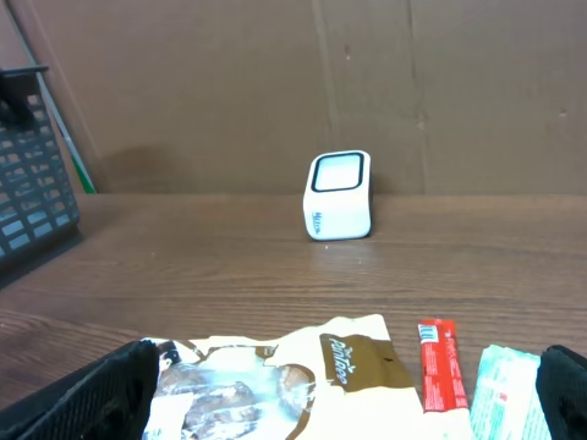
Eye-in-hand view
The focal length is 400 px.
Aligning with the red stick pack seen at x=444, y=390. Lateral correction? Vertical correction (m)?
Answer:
Right: 0.063 metres, down: 0.147 metres
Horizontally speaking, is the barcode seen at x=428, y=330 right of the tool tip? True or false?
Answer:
True
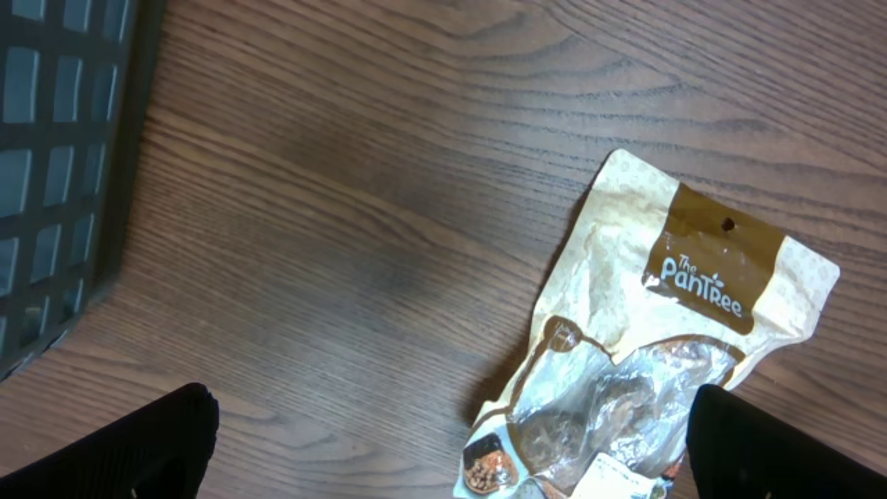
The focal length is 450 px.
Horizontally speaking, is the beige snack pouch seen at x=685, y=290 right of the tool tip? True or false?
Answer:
True
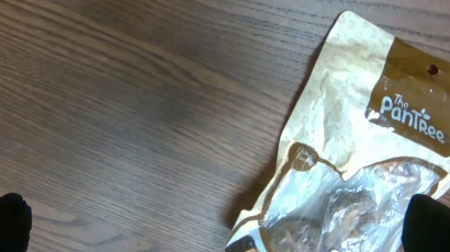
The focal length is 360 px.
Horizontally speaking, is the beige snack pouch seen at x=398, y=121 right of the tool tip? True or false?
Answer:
True
